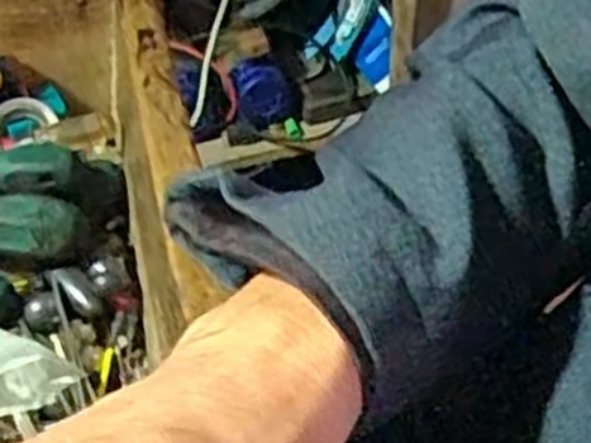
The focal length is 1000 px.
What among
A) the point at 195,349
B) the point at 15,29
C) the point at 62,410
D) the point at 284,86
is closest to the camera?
the point at 195,349

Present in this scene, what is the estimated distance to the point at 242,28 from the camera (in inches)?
30.44

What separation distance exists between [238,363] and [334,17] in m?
0.582

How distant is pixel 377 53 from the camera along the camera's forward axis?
0.791m

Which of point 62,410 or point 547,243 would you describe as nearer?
point 547,243

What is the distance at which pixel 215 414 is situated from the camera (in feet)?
0.776

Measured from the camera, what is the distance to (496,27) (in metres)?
0.383

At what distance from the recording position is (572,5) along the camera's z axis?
0.339m

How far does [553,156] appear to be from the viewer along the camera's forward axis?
0.344 m

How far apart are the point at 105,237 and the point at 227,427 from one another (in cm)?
27.1

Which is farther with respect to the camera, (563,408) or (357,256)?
(563,408)

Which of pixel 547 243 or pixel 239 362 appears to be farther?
pixel 547 243

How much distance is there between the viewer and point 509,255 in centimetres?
32.9

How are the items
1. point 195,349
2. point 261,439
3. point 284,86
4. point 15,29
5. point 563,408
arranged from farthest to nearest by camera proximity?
point 284,86 > point 15,29 > point 563,408 > point 195,349 > point 261,439

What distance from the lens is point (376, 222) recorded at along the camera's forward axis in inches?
11.36

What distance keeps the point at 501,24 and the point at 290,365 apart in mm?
185

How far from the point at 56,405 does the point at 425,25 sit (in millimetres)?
425

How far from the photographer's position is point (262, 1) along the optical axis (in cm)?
77.5

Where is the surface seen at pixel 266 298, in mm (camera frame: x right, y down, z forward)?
(-8, 21, 279)

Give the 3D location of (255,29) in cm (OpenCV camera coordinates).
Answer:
(-3.1, -14.7, 77.4)

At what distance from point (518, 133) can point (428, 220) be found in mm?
59

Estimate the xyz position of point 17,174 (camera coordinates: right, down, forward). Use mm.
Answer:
(-127, -22, 448)

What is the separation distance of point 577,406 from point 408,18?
17.68 inches
